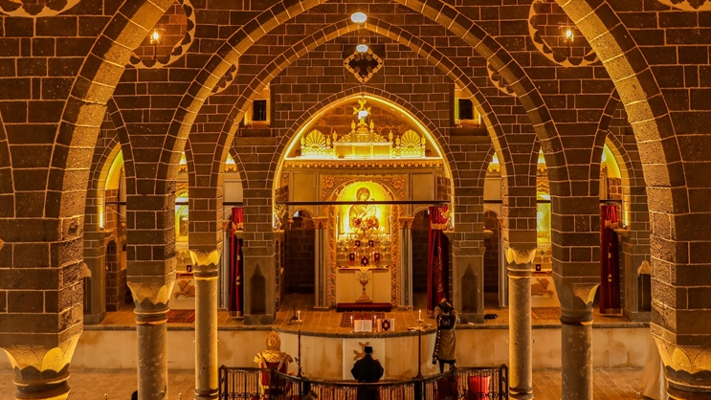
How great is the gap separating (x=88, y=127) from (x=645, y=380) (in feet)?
32.7

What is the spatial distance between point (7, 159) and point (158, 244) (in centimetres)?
323

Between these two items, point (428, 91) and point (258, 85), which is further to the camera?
point (428, 91)

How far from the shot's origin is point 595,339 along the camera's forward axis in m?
14.9

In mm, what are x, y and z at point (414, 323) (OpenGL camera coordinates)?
(1335, -2787, -15635)

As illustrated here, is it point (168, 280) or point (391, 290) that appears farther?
point (391, 290)

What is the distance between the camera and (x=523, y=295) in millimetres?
10971

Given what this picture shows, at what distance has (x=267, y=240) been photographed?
15.1 metres

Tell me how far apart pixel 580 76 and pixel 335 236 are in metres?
10.3

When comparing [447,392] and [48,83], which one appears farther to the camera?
[447,392]

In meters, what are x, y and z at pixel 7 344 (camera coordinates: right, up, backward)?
(-2.60, -1.07, -5.20)

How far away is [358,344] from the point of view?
13.9m

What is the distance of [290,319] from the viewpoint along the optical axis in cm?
1581

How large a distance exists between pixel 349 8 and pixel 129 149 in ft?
13.6

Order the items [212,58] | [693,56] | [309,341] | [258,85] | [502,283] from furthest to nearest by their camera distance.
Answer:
[502,283]
[309,341]
[258,85]
[212,58]
[693,56]

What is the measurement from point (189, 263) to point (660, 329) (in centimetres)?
1384

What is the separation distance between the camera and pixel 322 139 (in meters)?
17.0

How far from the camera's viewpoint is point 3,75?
16.6ft

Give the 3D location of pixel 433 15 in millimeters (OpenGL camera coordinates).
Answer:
(899, 2135, -8078)

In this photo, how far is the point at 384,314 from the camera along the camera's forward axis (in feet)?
54.7

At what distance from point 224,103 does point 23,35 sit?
5.52 meters

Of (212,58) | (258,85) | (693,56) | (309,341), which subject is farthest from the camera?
(309,341)

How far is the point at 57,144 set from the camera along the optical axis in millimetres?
5138
